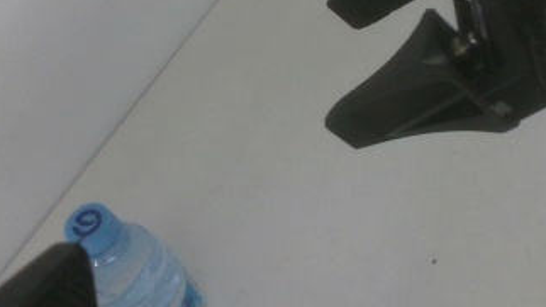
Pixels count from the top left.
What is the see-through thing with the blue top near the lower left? It is a clear plastic bottle with a blue cap.
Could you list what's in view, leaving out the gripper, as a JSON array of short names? ["plastic bottle", "pale flat surface"]
Estimate the real-world distance between the bottle at column 138, row 297 and pixel column 506, row 7. [mm] A rough figure will do. Number only. 347
Identify the one closer to the camera: the bottle at column 138, row 297 or pixel column 492, row 195. bottle at column 138, row 297
How far into the scene is pixel column 506, row 7, counting from the camera? [mm] A rough figure will do. Number only. 251
How far off is pixel column 95, row 56 from whoever took this picture? [mm] A rough figure will do. Number only. 705
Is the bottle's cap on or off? The cap is on the bottle.
